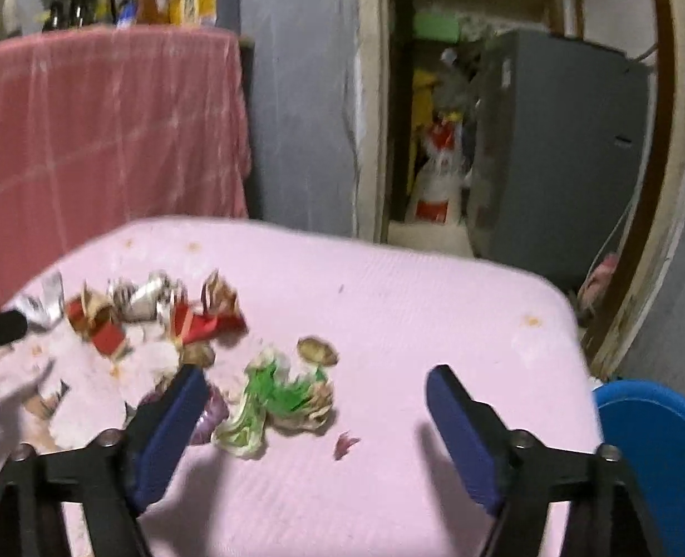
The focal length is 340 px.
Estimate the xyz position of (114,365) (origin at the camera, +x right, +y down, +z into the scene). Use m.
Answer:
(-0.130, 0.051, 0.160)

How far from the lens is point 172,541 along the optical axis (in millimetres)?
85

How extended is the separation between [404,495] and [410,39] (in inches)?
59.95

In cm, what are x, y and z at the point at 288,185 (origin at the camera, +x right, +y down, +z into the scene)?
(-11.2, -19.7, 69.4)

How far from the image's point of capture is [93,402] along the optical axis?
13.2 cm

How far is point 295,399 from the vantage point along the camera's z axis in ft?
0.429

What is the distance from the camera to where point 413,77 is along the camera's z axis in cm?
126.0

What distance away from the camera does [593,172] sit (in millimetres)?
800

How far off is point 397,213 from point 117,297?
4.768 feet

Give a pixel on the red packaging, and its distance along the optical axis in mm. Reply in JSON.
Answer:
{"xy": [198, 321], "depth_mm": 192}

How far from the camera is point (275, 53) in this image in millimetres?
547

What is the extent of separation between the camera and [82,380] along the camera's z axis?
0.468 ft

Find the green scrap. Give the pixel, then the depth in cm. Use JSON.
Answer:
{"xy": [276, 398], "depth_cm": 13.0}

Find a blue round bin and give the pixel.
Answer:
(671, 485)

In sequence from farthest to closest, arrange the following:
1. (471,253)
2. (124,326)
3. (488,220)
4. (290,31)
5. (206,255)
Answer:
(471,253) > (488,220) > (290,31) > (206,255) > (124,326)

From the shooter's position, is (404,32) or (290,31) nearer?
(290,31)

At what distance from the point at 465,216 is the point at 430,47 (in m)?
0.822

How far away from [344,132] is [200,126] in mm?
276

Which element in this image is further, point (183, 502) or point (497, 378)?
point (497, 378)

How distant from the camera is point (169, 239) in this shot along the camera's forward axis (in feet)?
0.931
